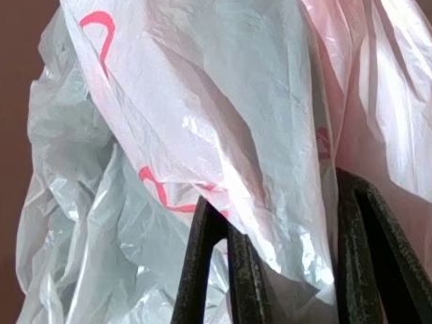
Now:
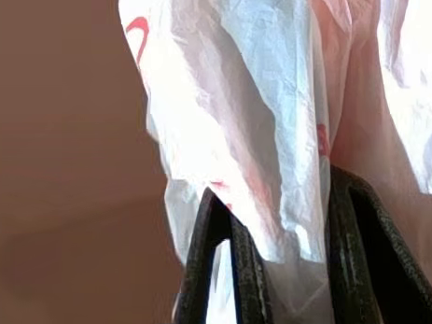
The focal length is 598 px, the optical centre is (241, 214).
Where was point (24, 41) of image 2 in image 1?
out of view
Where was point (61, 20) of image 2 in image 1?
out of view
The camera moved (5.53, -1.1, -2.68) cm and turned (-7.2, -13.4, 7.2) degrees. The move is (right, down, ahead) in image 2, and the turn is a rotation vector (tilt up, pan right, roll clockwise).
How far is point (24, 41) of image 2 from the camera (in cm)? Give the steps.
Same point in image 1: out of view, so can't triangulate
Depth by eye ≈ 57.2 cm
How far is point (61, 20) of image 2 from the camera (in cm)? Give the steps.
Same point in image 1: out of view, so can't triangulate
Depth by eye ≈ 58.4 cm
